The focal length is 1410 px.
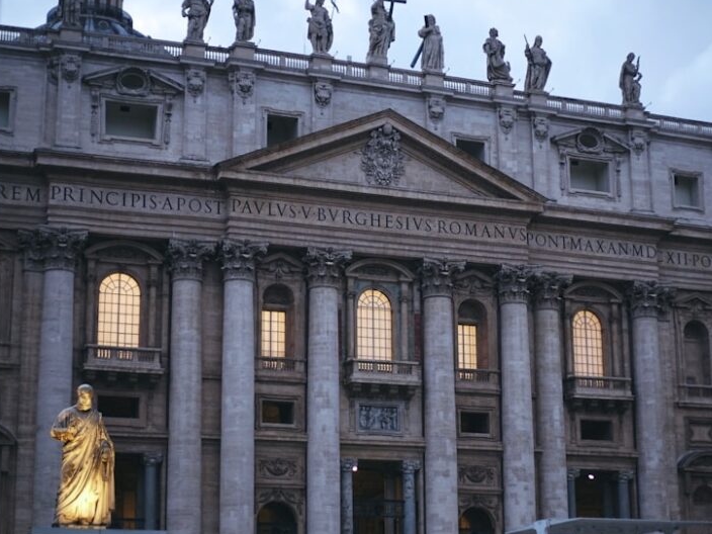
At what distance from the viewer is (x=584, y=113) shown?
55.7 m

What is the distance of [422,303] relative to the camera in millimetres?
51266

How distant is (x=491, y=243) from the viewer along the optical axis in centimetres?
5229

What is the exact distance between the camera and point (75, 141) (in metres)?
48.4

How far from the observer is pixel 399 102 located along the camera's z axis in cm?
5301

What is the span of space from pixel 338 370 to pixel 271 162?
7632 millimetres

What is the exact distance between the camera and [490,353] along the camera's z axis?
52093 millimetres

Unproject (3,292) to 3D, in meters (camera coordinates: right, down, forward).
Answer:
(-11.68, 0.85, 47.25)

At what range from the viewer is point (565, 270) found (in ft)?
176

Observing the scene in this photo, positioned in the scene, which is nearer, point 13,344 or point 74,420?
point 74,420

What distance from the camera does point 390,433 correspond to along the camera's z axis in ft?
164

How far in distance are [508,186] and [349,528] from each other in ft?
45.3

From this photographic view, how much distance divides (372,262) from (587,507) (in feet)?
44.0

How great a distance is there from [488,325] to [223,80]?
1323cm

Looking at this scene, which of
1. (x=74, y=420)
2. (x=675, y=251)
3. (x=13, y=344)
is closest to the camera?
(x=74, y=420)

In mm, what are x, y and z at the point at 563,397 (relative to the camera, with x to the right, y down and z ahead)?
(7791, 4911, 52722)

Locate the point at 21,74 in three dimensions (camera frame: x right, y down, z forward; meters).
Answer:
(-11.45, -6.61, 48.80)

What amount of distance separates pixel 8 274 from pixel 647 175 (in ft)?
82.6

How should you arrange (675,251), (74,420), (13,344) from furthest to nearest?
(675,251) → (13,344) → (74,420)

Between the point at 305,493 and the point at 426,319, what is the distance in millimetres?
7623

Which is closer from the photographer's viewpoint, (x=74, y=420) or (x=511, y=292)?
(x=74, y=420)

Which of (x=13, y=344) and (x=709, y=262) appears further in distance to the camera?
(x=709, y=262)

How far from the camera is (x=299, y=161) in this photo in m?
50.1
